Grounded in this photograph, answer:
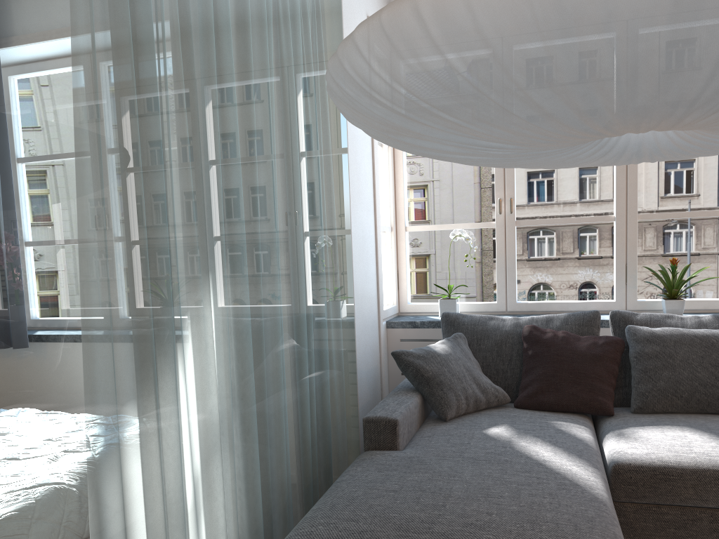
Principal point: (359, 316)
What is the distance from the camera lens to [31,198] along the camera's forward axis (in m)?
1.19

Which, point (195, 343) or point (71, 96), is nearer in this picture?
point (71, 96)

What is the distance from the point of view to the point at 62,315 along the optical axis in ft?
4.15

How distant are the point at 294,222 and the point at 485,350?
1.34m

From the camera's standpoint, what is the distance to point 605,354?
298 cm

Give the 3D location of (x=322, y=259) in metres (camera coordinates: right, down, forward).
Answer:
(-0.16, -0.25, 2.72)

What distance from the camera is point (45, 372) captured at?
1.22 metres

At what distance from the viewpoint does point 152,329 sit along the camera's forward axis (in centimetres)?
155

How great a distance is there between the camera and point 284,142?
2334 millimetres

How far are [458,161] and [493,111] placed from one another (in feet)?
1.59

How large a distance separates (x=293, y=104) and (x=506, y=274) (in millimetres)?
1941

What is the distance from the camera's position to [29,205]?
1185 millimetres

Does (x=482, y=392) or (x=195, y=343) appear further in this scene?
(x=482, y=392)

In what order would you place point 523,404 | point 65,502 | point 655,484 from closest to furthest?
point 65,502 < point 655,484 < point 523,404

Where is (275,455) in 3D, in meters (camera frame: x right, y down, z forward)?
(-0.30, 0.50, 2.24)

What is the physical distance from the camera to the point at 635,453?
2.39 metres

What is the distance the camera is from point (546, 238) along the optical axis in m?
57.3

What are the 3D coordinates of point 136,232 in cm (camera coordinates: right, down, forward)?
(-54, -20, 149)

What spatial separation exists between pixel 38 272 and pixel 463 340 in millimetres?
2349

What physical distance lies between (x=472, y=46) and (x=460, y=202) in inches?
2392

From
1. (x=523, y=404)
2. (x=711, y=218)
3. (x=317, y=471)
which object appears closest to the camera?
(x=317, y=471)

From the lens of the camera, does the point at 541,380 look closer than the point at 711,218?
Yes

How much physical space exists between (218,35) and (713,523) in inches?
93.1
